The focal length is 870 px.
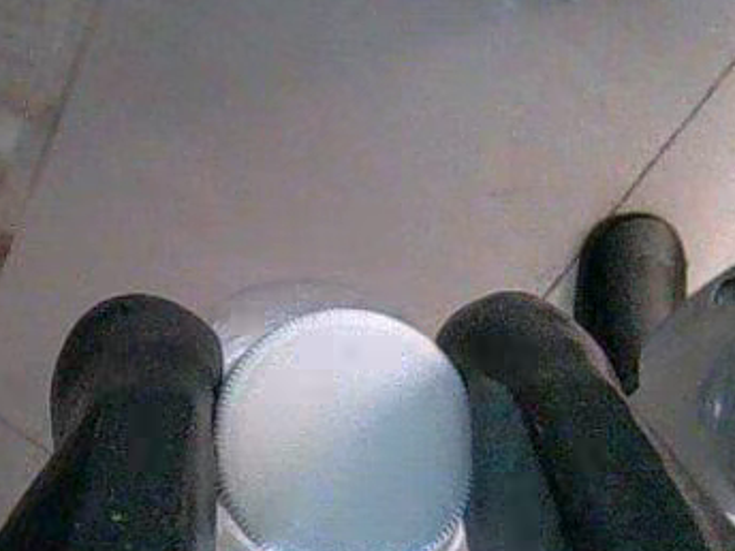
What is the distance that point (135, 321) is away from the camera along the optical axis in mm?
92

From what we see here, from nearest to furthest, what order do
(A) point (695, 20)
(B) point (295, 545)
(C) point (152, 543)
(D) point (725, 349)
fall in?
(C) point (152, 543), (B) point (295, 545), (D) point (725, 349), (A) point (695, 20)

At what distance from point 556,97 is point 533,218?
0.274 feet

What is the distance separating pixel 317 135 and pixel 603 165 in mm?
197

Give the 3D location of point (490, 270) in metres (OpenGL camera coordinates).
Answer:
(0.085, 0.004, -0.626)

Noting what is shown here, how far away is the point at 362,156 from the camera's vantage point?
0.62 meters

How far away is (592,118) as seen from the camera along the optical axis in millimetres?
605

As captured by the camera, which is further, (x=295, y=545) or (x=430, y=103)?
(x=430, y=103)

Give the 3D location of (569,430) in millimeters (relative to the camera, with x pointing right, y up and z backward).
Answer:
(16, -13, -72)

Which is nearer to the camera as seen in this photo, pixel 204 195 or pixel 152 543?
pixel 152 543

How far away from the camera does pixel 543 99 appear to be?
1.987 feet

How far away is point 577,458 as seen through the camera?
6.9 cm

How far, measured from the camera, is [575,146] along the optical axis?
0.61 m

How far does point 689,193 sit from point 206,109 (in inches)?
13.38

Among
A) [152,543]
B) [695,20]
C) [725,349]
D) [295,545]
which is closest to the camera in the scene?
[152,543]

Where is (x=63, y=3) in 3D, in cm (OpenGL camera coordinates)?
(-22.5, 20.2, -62.5)

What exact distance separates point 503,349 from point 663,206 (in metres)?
0.56

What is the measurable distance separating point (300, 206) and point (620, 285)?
226 mm

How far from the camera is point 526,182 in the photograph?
2.019 feet

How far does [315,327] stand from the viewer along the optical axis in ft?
0.30

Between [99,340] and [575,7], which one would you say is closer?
[99,340]

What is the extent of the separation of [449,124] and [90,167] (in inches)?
10.61

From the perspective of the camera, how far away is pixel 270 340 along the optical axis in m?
0.09
